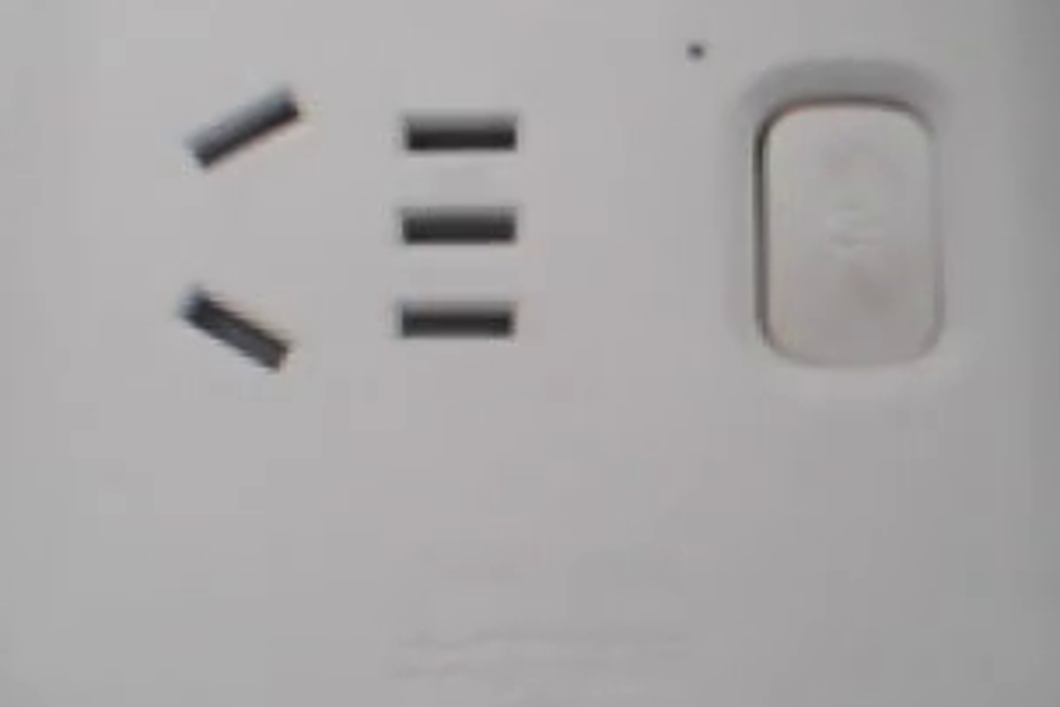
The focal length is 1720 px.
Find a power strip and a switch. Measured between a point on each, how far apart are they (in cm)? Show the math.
Power strip: pixel (557, 631), depth: about 10.5 cm
Switch: pixel (844, 169), depth: about 11.1 cm
Offset across the image: about 3.4 cm
Depth offset = 11.1 - 10.5 = 0.6 cm
Distance = sqrt(offset across the image^2 + depth offset^2) = sqrt(3.4^2 + 0.6^2) = 3.5 cm
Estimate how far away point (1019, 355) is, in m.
0.108
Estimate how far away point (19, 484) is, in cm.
11.2
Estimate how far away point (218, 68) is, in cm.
11.6
